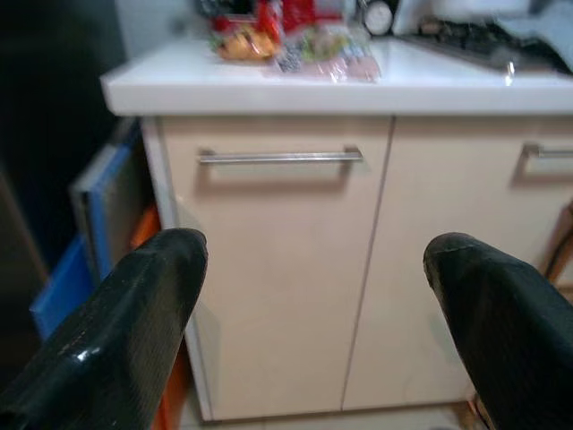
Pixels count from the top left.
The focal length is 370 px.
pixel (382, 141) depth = 0.452m
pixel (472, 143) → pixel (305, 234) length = 0.248m
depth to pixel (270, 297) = 0.590m
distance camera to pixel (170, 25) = 0.873m
